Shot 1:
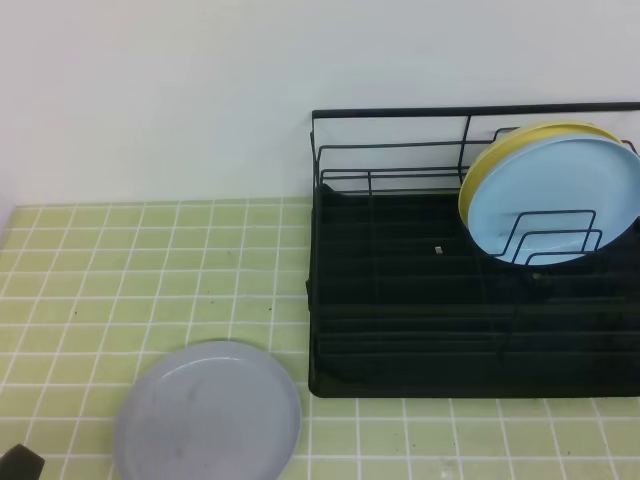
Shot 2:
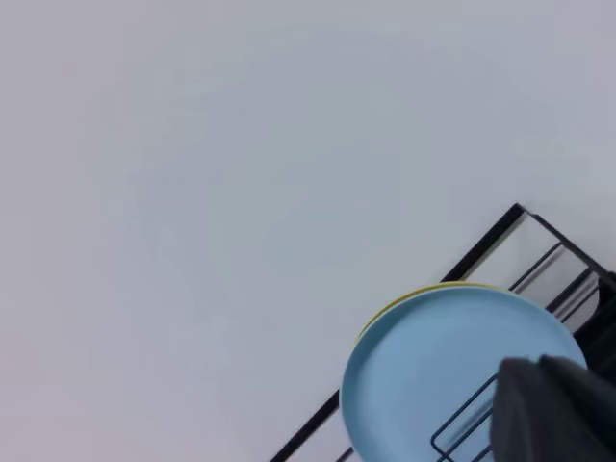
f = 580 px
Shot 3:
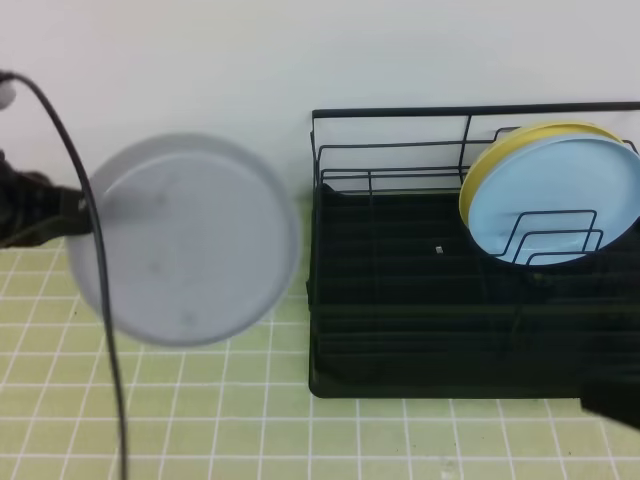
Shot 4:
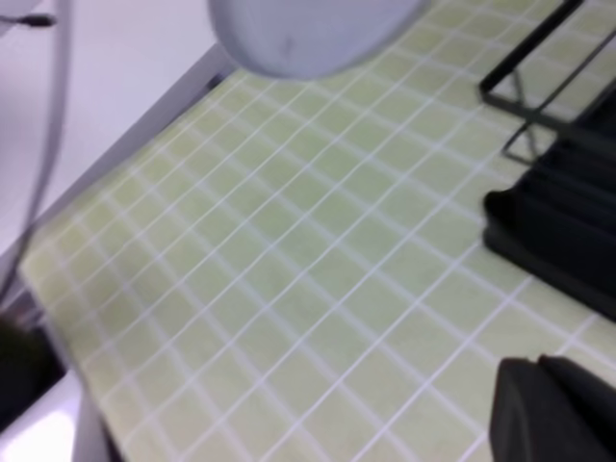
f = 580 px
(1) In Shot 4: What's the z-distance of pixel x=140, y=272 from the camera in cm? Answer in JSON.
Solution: {"result_cm": 57.1}
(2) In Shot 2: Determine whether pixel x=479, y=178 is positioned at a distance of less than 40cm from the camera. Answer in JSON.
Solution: {"result": false}
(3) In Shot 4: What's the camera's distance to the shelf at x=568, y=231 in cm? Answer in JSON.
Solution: {"result_cm": 40.3}
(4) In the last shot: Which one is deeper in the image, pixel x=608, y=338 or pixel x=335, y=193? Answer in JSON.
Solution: {"result": "pixel x=335, y=193"}
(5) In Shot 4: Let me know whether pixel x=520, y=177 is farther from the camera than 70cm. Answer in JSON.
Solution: {"result": false}
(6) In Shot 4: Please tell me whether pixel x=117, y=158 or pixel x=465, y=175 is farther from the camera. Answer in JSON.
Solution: {"result": "pixel x=117, y=158"}
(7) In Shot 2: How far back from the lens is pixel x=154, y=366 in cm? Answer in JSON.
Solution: {"result_cm": 63.6}
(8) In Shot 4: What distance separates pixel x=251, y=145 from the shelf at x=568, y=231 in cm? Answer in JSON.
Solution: {"result_cm": 33.1}
